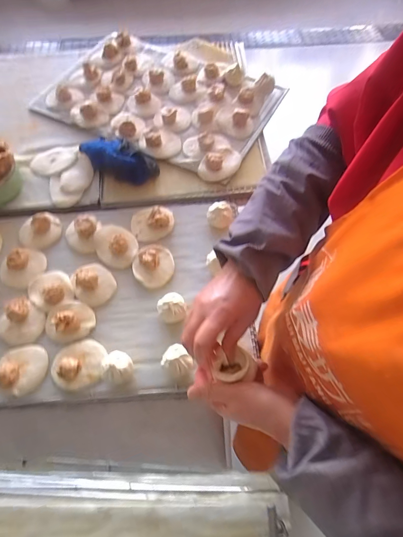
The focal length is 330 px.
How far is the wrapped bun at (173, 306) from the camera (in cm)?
62.6
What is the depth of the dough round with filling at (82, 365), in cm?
58.6
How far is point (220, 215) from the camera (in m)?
0.692
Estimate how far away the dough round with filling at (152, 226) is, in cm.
72.2
